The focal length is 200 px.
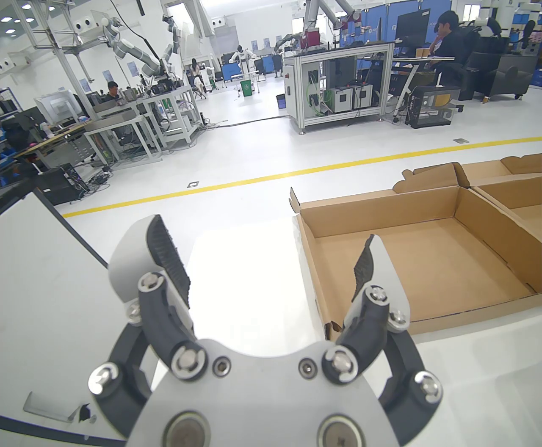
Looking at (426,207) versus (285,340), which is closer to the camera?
(285,340)

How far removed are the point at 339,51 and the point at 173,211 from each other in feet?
9.07

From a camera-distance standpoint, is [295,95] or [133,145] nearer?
[295,95]

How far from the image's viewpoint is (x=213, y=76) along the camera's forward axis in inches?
229.47

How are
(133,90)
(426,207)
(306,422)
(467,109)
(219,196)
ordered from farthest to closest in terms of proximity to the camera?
(133,90) → (467,109) → (219,196) → (426,207) → (306,422)

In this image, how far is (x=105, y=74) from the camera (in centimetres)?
358.2

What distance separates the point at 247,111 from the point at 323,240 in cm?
491.8

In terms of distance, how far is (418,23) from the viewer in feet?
6.64

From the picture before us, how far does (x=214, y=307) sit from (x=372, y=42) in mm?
3775

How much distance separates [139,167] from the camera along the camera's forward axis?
10.084 ft

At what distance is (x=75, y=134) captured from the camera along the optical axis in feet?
9.64

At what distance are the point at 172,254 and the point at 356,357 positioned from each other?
90 mm

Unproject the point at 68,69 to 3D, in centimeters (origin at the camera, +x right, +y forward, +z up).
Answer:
(-306.6, 283.2, 245.6)

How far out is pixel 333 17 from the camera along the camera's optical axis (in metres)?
2.71

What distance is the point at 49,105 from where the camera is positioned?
105.31 inches

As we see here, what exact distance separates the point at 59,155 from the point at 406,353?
4052 mm

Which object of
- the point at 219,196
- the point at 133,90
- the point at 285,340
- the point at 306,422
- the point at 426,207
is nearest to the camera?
the point at 306,422

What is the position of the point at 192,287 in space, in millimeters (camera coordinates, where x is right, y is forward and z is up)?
(-134, 378, -114)

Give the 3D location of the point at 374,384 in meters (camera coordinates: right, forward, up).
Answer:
(0.128, 0.222, -0.183)

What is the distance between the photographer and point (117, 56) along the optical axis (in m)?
2.50

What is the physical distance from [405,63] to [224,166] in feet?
9.04

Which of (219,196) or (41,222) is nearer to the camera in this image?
(41,222)

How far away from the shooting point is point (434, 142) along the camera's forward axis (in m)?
2.09
